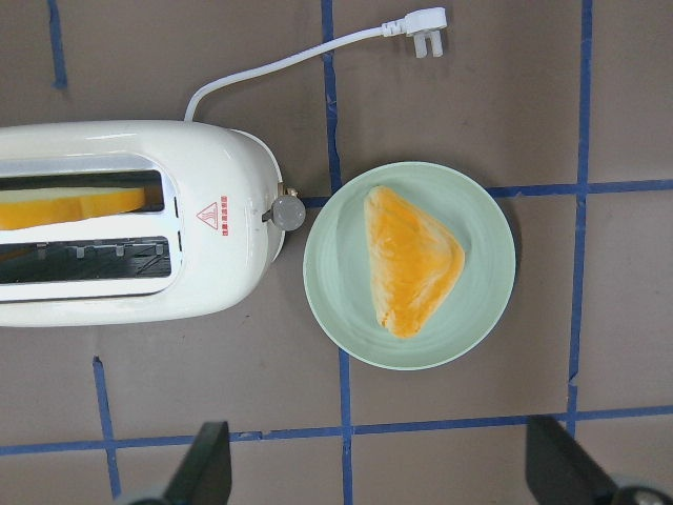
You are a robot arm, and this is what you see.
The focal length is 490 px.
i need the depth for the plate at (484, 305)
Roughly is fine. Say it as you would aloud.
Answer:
four hundred seventy-seven millimetres
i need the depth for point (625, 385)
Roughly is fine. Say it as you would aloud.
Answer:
five hundred thirteen millimetres
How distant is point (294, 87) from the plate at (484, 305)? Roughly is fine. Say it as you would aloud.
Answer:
two hundred seventy-six millimetres
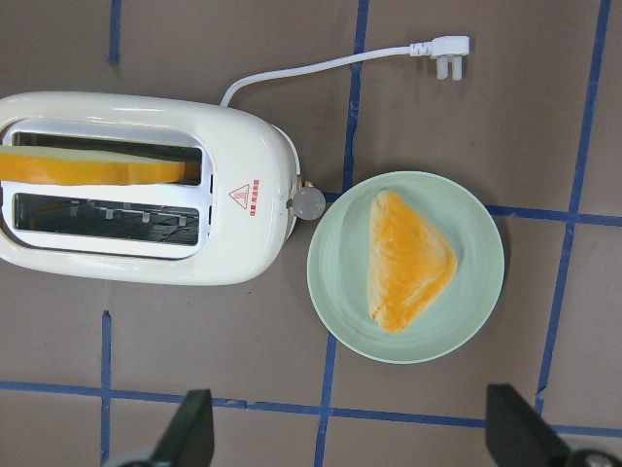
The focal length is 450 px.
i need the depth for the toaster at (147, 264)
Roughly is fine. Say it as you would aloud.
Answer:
three hundred eighteen millimetres
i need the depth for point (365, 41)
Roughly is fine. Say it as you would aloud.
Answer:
four hundred forty-eight millimetres
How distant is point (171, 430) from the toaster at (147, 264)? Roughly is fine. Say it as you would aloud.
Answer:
two hundred eighteen millimetres
